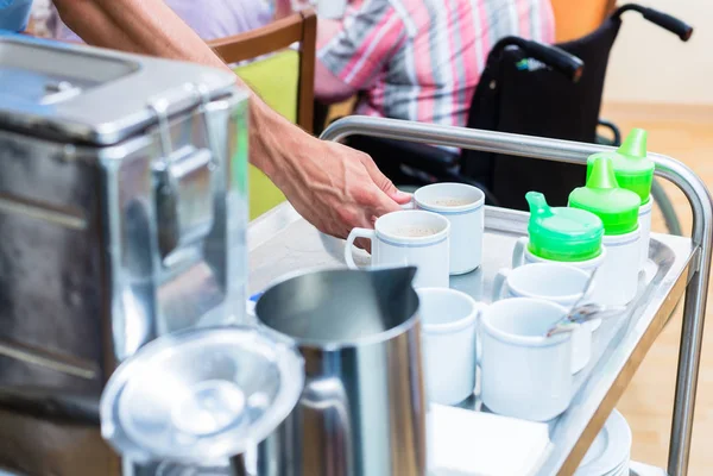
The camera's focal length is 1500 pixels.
far object the green spout lid at [607, 199] vs the metal lid at [202, 394]: the green spout lid
far object the spoon at [585, 317] vs the wooden chair: the wooden chair
the metal lid at [202, 394] length: 0.14 m
the white coffee mug at [524, 359] width: 0.08 m
the white coffee mug at [524, 359] observed depth: 1.24 m
